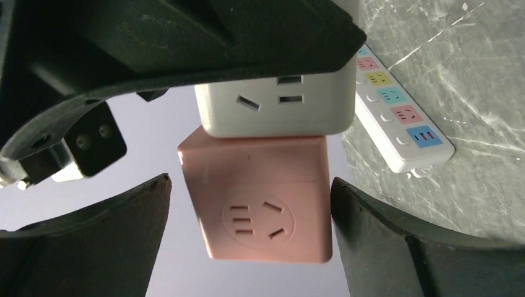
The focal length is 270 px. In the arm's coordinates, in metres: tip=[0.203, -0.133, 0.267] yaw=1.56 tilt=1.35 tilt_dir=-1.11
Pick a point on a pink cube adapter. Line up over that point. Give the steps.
Pink cube adapter: at (260, 198)
Going straight down, the gripper lands: right of the image
Offset right in the image ≈ 0.012 m, ignoring height (the point only appears left of the landing spot because of the viewpoint)
Offset up in the image ≈ 0.041 m
Image right, in the arm's axes = (cos(yaw), sin(yaw)) = (cos(1.56), sin(1.56)) = (0.011, 1.000)
Image up, in the arm's axes = (-sin(yaw), cos(yaw)) = (-1.000, 0.011)
Move = offset right × image right + offset up × image up = 0.012 × (0.011, 1.000) + 0.041 × (-1.000, 0.011) = (-0.041, 0.012) m
Target = tip + move = (0.203, -0.133) + (-0.041, 0.012) = (0.162, -0.121) m
Length of the move = √((-0.041)² + 0.012²) = 0.043 m
Lined up to begin with (within 0.02 m)? 0.043 ≥ 0.02, so no
